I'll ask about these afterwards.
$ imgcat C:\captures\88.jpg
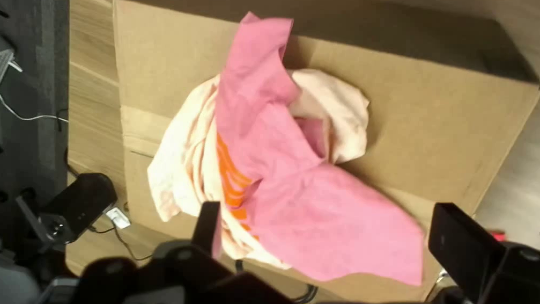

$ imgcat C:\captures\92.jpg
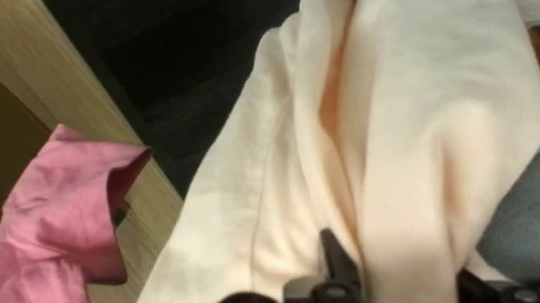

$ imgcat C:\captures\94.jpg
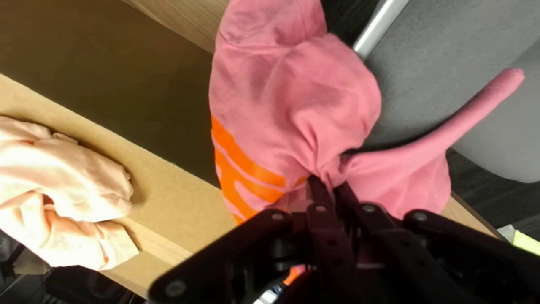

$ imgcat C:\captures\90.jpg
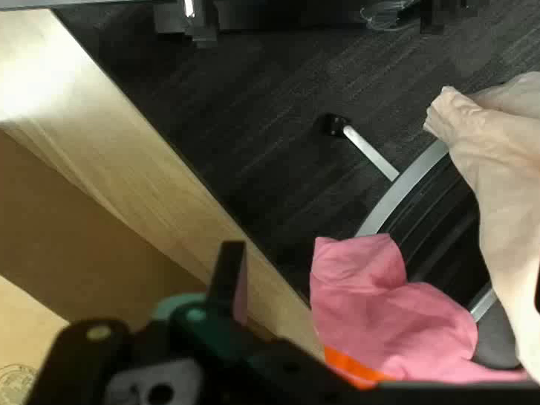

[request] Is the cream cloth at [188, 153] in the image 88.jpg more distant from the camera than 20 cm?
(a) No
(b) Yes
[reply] (b) Yes
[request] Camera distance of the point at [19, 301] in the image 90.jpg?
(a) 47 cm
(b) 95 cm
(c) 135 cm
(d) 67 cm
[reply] (a) 47 cm
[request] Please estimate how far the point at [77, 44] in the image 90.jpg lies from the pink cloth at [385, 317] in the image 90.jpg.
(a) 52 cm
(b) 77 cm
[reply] (a) 52 cm
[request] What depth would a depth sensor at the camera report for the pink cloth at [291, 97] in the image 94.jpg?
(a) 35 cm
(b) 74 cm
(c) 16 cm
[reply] (c) 16 cm
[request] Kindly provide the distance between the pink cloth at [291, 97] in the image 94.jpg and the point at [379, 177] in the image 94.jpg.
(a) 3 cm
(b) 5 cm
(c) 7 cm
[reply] (c) 7 cm
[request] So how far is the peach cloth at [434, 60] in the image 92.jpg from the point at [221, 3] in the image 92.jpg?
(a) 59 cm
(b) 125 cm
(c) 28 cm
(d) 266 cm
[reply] (b) 125 cm
